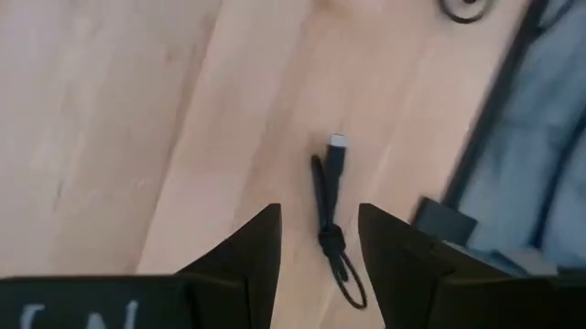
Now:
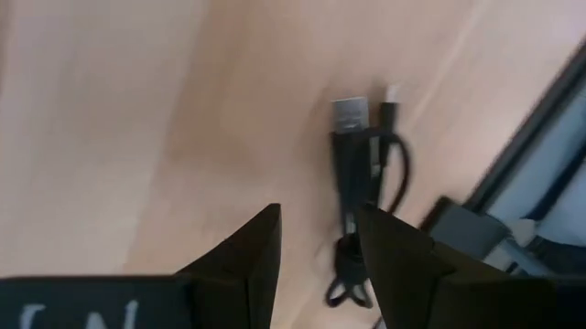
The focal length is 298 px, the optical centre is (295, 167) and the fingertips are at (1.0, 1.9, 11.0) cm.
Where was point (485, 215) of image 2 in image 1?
[458, 212]
